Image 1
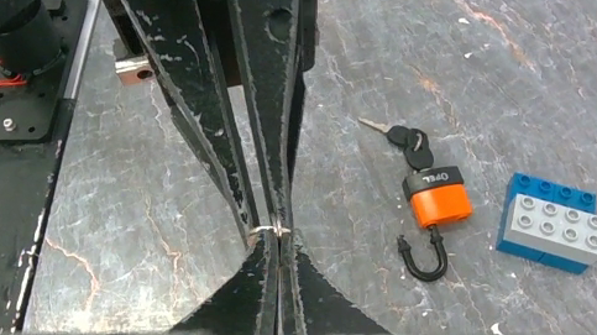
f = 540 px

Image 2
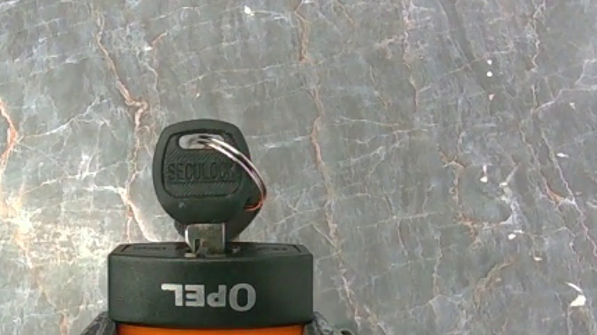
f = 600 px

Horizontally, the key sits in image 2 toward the left.
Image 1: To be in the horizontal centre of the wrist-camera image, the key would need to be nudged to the left.
